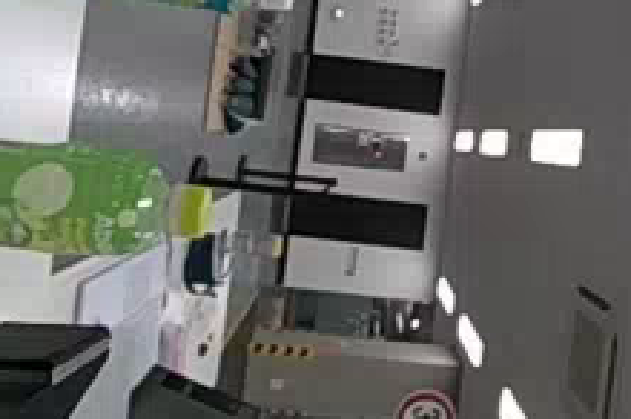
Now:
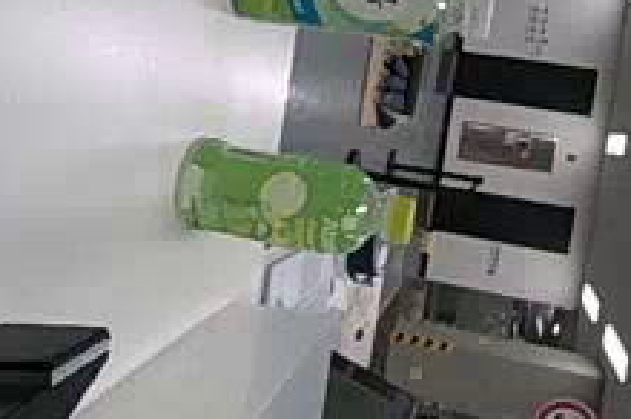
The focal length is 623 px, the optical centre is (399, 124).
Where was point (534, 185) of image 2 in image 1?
[388, 184]
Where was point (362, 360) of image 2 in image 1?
[206, 376]
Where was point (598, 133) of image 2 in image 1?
[447, 131]
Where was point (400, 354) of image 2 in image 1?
[259, 366]
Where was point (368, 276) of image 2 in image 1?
[208, 286]
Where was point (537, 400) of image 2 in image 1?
[399, 395]
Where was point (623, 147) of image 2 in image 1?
[470, 144]
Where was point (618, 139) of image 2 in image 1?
[465, 136]
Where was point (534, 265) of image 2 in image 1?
[392, 263]
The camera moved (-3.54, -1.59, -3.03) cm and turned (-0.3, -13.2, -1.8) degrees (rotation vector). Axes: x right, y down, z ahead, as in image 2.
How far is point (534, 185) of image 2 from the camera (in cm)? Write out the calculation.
Same point in image 1: (388, 184)
Lens distortion: small
Corrected for the turn = (388, 184) rotated by (0.3, 13.2, 1.8) degrees = (532, 184)
Shift in x = 532 - 534 = -2 px, too small to triangulate
Depth by eye: about 928.8 cm
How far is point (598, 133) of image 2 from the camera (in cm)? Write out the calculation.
Same point in image 1: (447, 131)
Lens distortion: small
Corrected for the turn = (447, 131) rotated by (0.3, 13.2, 1.8) degrees = (596, 132)
Shift in x = 596 - 598 = -2 px, too small to triangulate
Depth by eye: about 911.0 cm
